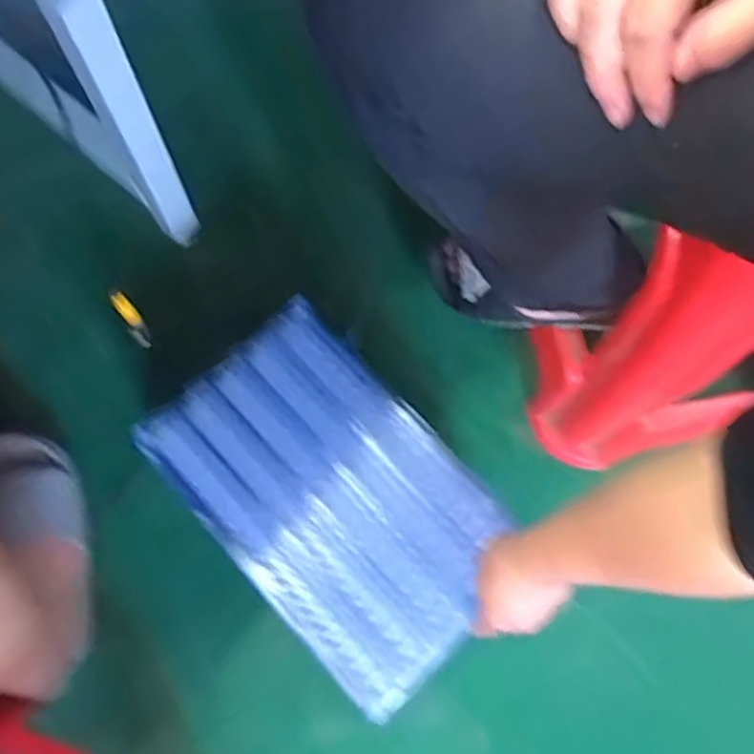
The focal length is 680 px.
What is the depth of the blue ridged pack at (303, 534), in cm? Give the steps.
Opposite edges: (218, 362), (459, 644)
Physical size: about 38.4 cm
Apparent size = sqrt((459 - 218)^2 + (644 - 362)^2) = 371 px
Distance from the camera = focal length * physical size / apparent size = 680 * 38.4 / 371 = 70.4 cm
